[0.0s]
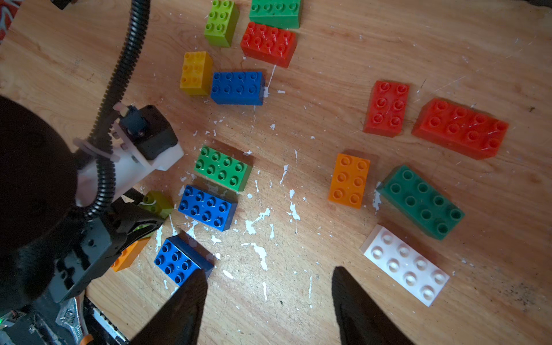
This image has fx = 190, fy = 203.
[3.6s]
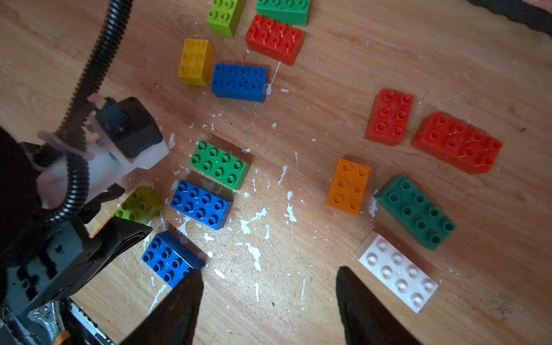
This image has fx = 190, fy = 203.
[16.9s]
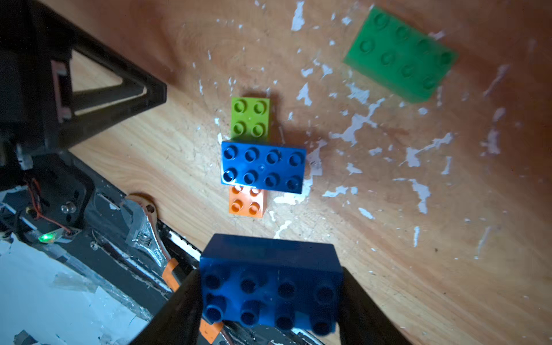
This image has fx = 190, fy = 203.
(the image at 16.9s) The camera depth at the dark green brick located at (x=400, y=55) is thirteen centimetres.
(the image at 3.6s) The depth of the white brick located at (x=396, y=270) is eighteen centimetres.
